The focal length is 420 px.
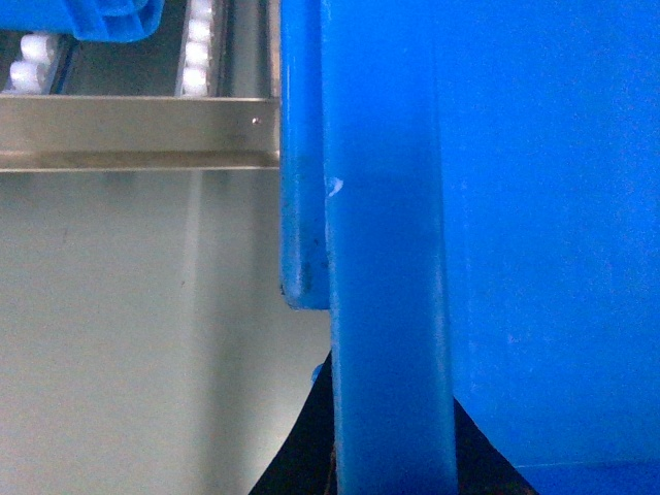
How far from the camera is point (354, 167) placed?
0.06m

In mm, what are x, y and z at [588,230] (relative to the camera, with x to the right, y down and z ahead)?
(134, -14, 224)

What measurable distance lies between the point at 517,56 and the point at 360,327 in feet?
0.72

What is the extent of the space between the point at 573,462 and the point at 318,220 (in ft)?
0.73

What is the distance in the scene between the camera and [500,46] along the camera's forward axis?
0.22m

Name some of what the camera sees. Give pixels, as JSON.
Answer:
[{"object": "blue box", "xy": [94, 15]}]

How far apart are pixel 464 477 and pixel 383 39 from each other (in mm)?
68

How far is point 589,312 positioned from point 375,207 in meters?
0.21

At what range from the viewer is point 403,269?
0.06m

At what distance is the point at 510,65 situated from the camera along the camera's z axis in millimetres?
221

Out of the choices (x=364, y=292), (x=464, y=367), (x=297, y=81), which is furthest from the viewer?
(x=464, y=367)

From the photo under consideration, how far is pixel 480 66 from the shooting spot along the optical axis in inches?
8.62

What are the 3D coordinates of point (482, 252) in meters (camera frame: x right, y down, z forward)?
(0.075, -0.003, 0.219)

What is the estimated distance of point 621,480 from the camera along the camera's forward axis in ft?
0.70

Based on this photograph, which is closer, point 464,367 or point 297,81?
point 297,81

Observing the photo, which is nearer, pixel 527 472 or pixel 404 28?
pixel 404 28

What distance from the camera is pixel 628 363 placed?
0.730 feet

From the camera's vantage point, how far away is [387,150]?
6.1cm
